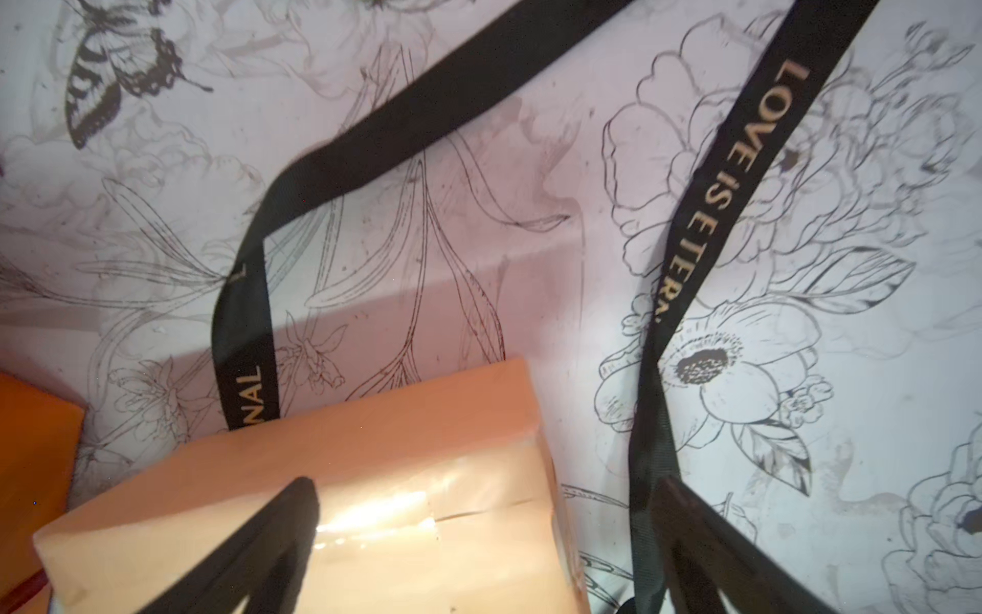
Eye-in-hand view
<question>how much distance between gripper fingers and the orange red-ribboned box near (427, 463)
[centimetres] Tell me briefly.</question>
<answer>Around 2 cm, I'd say.</answer>
